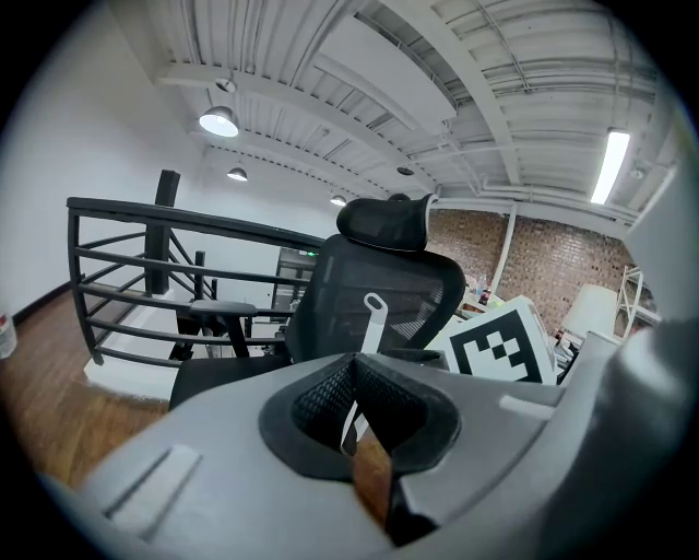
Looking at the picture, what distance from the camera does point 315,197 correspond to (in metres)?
5.46

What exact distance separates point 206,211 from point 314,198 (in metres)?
3.48

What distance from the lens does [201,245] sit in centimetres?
359.5

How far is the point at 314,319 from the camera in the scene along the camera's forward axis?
0.52 meters

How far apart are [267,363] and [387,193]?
594.8 cm

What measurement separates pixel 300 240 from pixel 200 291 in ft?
9.79

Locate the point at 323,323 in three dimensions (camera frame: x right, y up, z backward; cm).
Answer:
(-8.2, -14.0, -48.3)

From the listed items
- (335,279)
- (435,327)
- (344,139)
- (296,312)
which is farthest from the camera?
(344,139)

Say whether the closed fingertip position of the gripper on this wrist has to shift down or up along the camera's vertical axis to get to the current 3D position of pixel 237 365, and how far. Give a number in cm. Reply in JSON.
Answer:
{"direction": "down", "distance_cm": 29.9}

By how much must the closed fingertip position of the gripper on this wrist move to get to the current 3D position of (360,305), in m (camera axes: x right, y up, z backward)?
(0.017, -0.020, -0.303)

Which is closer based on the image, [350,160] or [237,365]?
[237,365]

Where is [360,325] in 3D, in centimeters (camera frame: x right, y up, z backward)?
(2.4, -11.8, -39.0)

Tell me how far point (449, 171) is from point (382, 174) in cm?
181.0

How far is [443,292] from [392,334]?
13.1cm

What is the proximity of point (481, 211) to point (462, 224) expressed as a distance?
0.49m

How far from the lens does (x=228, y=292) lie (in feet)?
13.61

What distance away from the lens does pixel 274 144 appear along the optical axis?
3.12 meters

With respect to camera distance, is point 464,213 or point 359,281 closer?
point 359,281

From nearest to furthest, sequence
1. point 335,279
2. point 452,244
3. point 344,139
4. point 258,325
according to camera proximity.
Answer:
point 335,279 < point 344,139 < point 452,244 < point 258,325

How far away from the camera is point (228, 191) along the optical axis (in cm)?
392.1

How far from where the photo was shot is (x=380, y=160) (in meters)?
3.35

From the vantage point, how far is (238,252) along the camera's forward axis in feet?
13.82

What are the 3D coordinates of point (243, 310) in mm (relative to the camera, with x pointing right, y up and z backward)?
(-407, -126, -552)

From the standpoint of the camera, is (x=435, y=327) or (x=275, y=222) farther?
(x=275, y=222)

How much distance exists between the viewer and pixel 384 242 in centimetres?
42.4

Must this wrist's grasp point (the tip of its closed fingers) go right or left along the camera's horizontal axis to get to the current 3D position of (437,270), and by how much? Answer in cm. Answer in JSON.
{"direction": "right", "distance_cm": 16.2}

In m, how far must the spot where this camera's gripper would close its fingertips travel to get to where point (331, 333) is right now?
0.36
